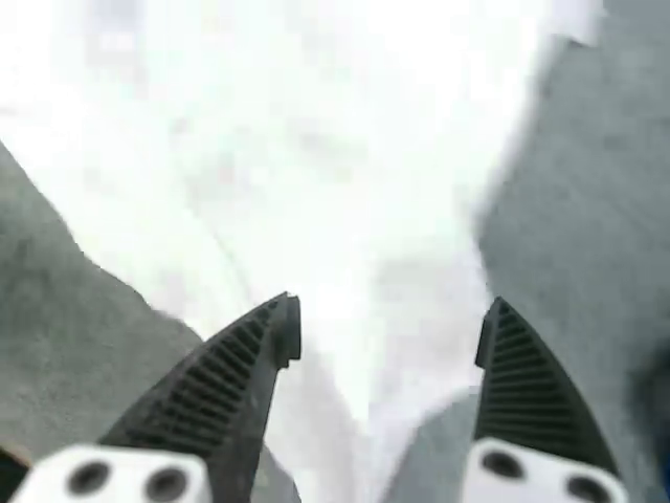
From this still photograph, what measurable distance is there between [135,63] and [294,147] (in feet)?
0.204

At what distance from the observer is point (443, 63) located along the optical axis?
0.551 ft

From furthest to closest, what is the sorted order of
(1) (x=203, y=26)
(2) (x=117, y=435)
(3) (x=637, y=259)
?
(3) (x=637, y=259) > (1) (x=203, y=26) > (2) (x=117, y=435)

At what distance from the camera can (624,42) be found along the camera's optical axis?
16.5cm

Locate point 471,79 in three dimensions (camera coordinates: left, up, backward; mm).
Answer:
(-50, 59, -169)

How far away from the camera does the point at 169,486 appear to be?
0.235 ft

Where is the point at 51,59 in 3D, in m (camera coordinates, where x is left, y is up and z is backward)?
(0.098, 0.066, -0.168)

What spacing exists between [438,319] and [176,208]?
0.114 meters

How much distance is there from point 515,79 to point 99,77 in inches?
5.80

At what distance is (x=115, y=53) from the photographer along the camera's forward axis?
0.167 m

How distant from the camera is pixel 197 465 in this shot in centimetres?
7.3

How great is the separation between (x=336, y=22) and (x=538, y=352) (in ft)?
0.408

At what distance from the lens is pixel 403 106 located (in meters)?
0.172

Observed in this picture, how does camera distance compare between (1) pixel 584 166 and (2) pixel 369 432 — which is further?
(2) pixel 369 432

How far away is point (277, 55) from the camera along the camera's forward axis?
167 millimetres

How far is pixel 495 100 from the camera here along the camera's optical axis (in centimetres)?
17.1

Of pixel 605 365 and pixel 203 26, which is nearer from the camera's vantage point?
pixel 203 26

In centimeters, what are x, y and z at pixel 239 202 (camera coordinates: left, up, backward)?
(3.5, 1.7, -18.3)

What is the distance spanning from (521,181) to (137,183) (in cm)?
14.6

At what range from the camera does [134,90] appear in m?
0.171

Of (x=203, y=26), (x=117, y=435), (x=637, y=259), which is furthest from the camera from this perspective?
(x=637, y=259)

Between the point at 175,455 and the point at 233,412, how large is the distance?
1.4cm

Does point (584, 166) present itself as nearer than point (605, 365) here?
Yes
